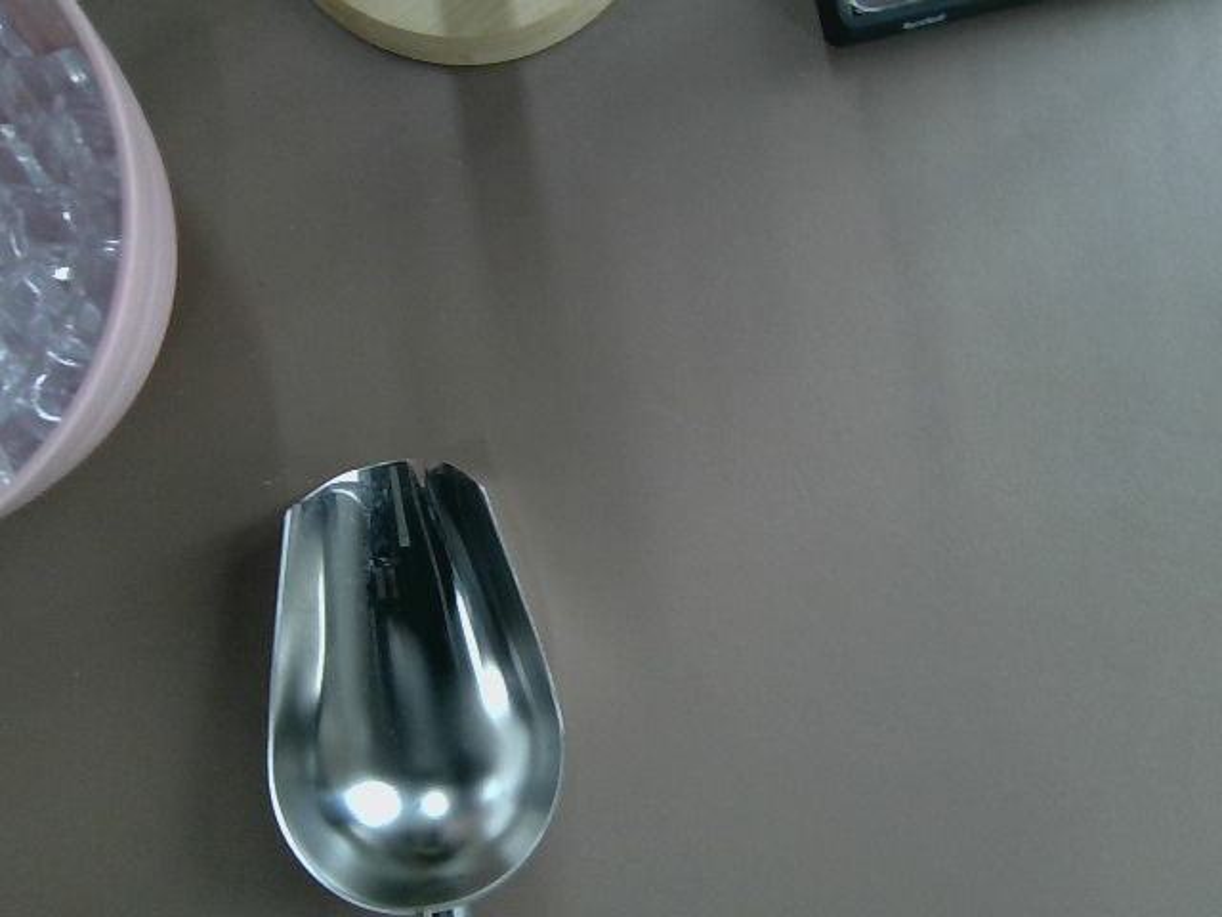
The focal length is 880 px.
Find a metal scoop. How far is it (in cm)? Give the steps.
Pixel: (417, 734)
Endpoints: (272, 682), (553, 694)
Span in the image = sqrt((553 - 272)^2 + (694 - 682)^2) = 281 px
Physical span: about 9.5 cm
Depth = focal length * physical span / span in the image = 880 * 9.5 / 281 = 29.8 cm
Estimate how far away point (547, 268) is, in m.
0.331
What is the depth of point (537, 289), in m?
0.331
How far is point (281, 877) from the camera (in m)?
0.328
